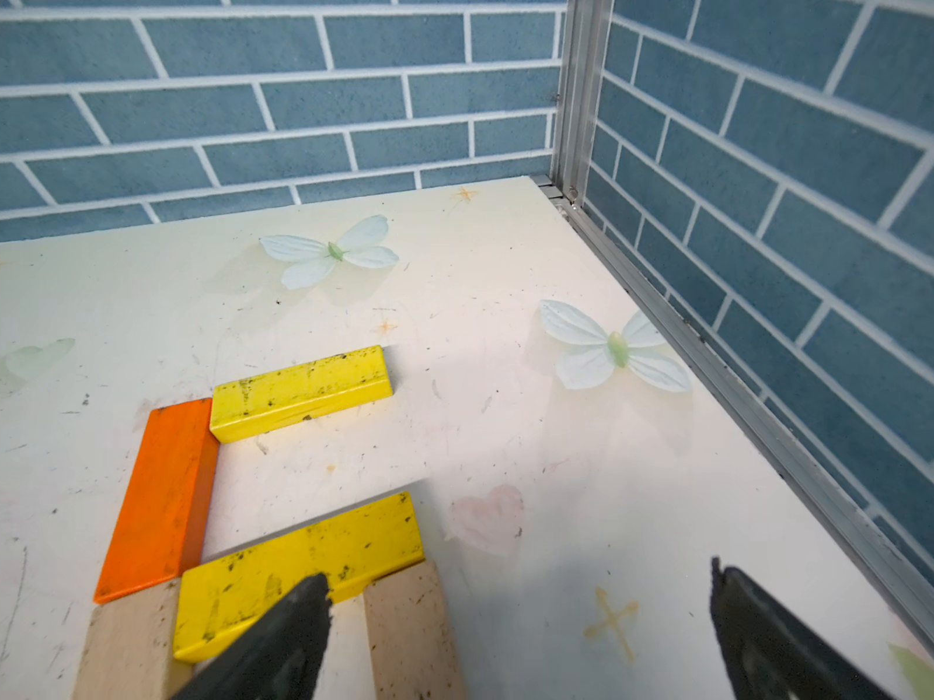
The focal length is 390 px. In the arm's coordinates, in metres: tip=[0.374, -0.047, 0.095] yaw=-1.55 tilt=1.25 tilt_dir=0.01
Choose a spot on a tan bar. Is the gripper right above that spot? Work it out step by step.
Tan bar: at (413, 630)
Where the gripper would land: (508, 663)
Gap right in the image ≈ -0.036 m
Gap up in the image ≈ 0.007 m
Image right, in the arm's axes = (cos(yaw), sin(yaw)) = (cos(-1.55), sin(-1.55)) = (0.021, -1.000)
Image up, in the arm's axes = (-sin(yaw), cos(yaw)) = (1.000, 0.021)
Move = gap right × image right + gap up × image up = -0.036 × (0.021, -1.000) + 0.007 × (1.000, 0.021) = (0.006, 0.036) m
Target = tip + move = (0.374, -0.047) + (0.006, 0.036) = (0.380, -0.011) m
Length of the move = √(0.006² + 0.036²) = 0.036 m
Lined up (within 0.02 m)? 0.036 ≥ 0.02, so no
